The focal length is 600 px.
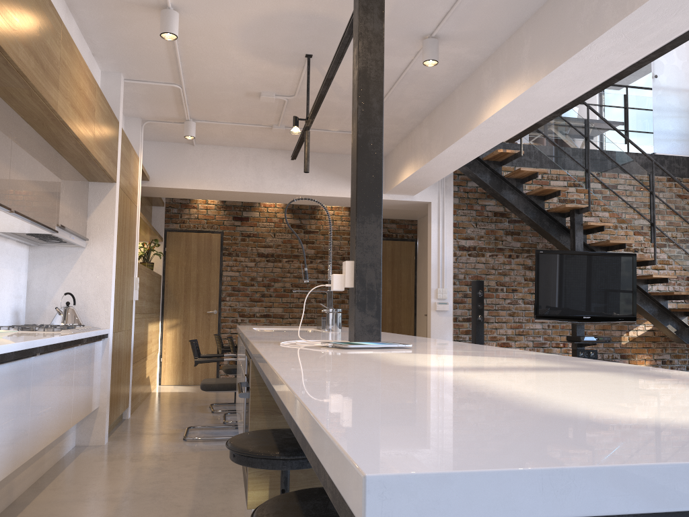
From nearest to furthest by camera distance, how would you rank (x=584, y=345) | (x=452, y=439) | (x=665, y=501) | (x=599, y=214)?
(x=665, y=501), (x=452, y=439), (x=584, y=345), (x=599, y=214)

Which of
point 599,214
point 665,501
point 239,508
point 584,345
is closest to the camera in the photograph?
point 665,501

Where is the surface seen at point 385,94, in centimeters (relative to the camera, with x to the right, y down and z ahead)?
(35, -147, 506)

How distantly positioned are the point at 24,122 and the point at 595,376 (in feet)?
10.1

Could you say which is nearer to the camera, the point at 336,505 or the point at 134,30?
the point at 336,505

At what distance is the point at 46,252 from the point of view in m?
4.49

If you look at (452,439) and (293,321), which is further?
(293,321)

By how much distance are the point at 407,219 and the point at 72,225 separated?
5.53 m

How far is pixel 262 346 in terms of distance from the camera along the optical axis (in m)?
1.85

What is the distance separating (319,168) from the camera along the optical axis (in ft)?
22.7

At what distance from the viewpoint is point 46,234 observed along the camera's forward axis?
3.95 metres

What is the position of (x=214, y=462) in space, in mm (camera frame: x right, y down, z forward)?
(-873, 1309, 4019)

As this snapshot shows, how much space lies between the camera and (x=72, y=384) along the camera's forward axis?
366 cm

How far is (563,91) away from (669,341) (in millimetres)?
5231

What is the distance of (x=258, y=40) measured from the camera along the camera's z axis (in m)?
4.09

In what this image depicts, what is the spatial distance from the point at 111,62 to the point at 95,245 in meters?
1.38

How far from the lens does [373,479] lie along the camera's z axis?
393 millimetres

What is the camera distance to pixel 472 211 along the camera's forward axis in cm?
725

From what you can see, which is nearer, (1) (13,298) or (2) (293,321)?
(1) (13,298)

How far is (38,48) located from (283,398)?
246cm

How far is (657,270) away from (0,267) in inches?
289

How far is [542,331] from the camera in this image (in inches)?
288

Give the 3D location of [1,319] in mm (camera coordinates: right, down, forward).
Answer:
(-2278, 344, 3965)
